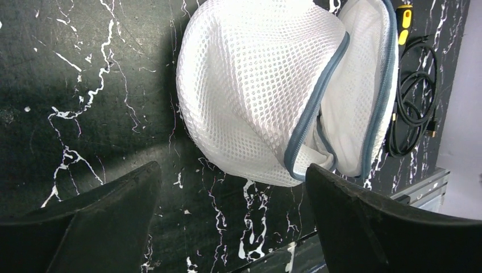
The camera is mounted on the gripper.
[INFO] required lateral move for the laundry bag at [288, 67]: Right
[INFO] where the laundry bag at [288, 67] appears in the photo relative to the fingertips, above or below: Above
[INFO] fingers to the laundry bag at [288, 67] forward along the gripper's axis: 5.1 centimetres
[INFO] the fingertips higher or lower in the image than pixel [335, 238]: Higher
